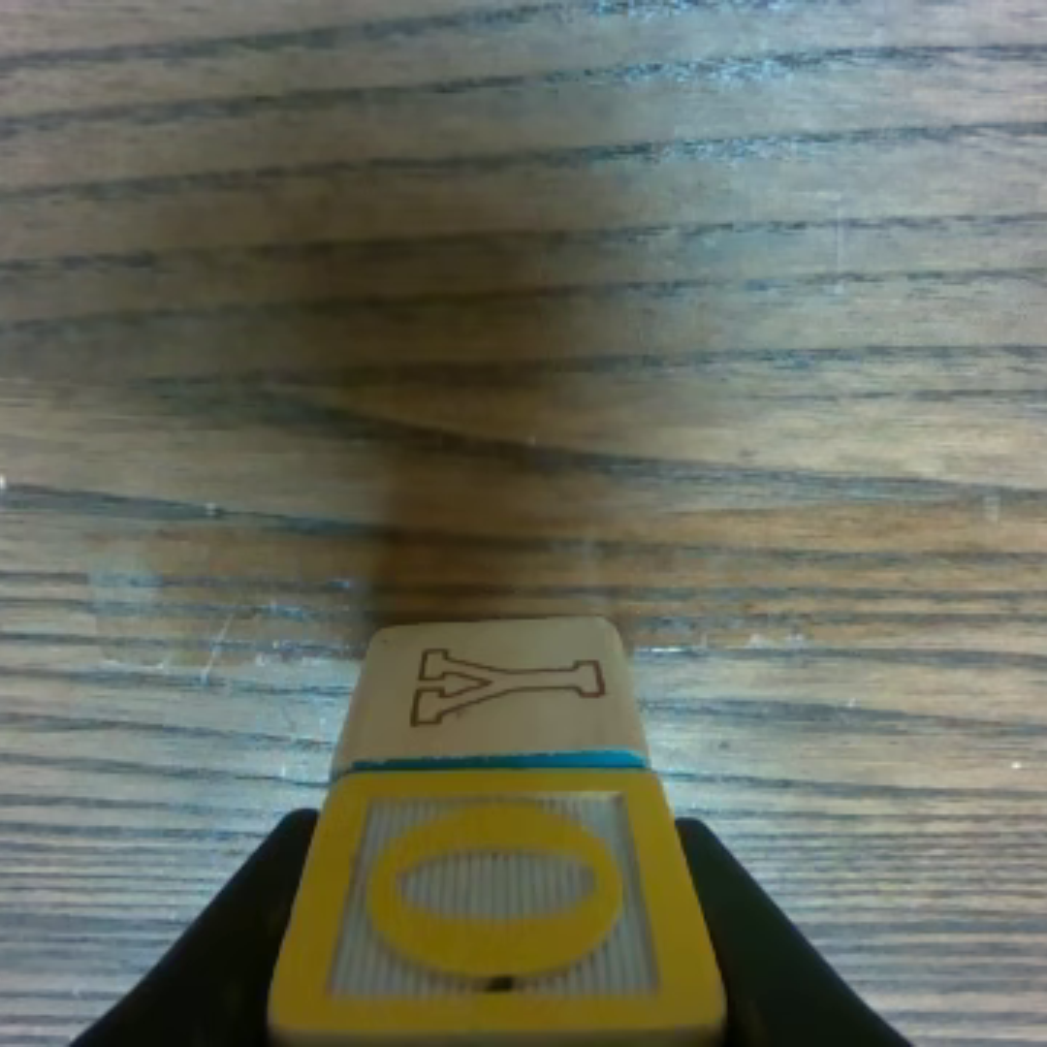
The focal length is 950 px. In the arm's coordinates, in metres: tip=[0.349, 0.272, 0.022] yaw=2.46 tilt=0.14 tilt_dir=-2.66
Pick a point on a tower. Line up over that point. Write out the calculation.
Tower: at (504, 690)
Spot straight below the gripper: (515, 730)
Gap right in the picture ~ -0.002 m
Gap up in the picture ~ 0.015 m
Picture right, in the arm's axes = (cos(yaw), sin(yaw)) = (cos(2.46), sin(2.46)) = (-0.777, 0.630)
Picture up, in the arm's axes = (-sin(yaw), cos(yaw)) = (-0.630, -0.777)
Move = gap right * picture right + gap up * picture up = -0.002 * (-0.777, 0.630) + 0.015 * (-0.630, -0.777) = (-0.008, -0.013) m
Goal = tip + move = (0.349, 0.272) + (-0.008, -0.013) = (0.341, 0.259) m
Distance to move = sqrt((-0.008)**2 + (-0.013)**2) = 0.015 m
Lined up before the move (within 0.02 m)? 0.015 < 0.02, so yes
